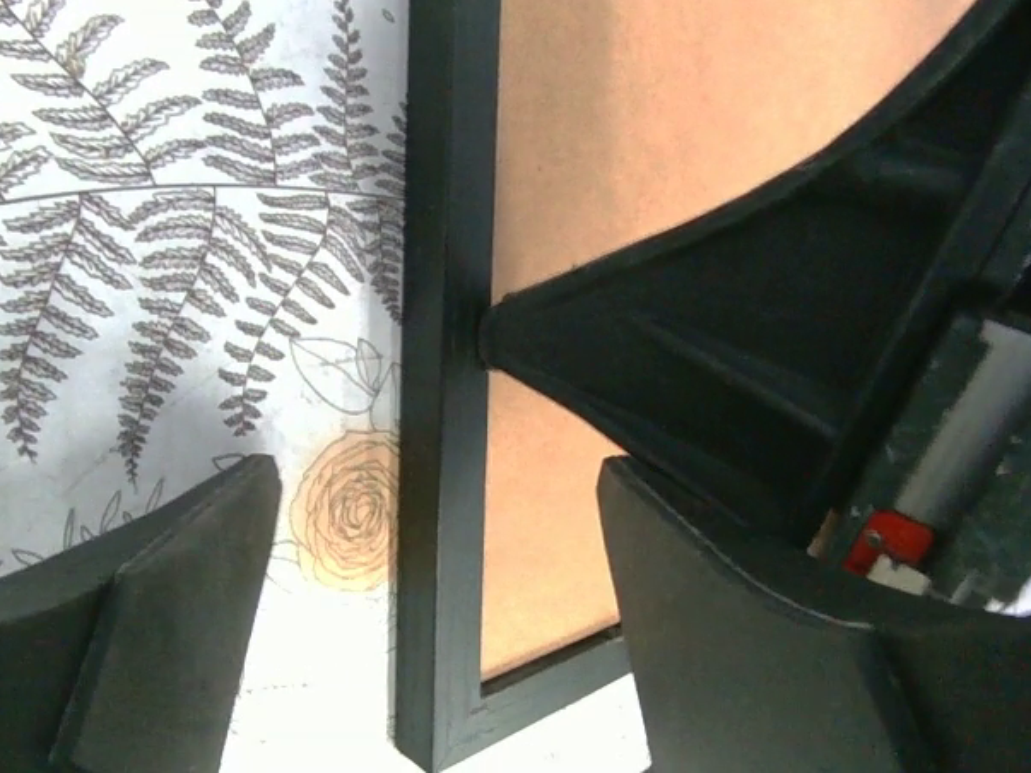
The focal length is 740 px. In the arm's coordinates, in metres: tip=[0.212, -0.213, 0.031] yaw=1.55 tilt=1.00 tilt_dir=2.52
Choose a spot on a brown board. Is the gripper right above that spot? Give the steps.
Brown board: at (693, 64)
Spot straight below the gripper: (363, 442)
Gap right in the image ≈ 0.114 m
Gap up in the image ≈ 0.103 m
Image right, in the arm's axes = (cos(yaw), sin(yaw)) = (cos(1.55), sin(1.55)) = (0.021, 1.000)
Image up, in the arm's axes = (-sin(yaw), cos(yaw)) = (-1.000, 0.021)
Move = gap right × image right + gap up × image up = 0.114 × (0.021, 1.000) + 0.103 × (-1.000, 0.021) = (-0.101, 0.116) m
Goal = tip + move = (0.212, -0.213) + (-0.101, 0.116) = (0.111, -0.097) m
Length of the move = √((-0.101)² + 0.116²) = 0.154 m
Lined up (within 0.02 m)? 0.154 ≥ 0.02, so no
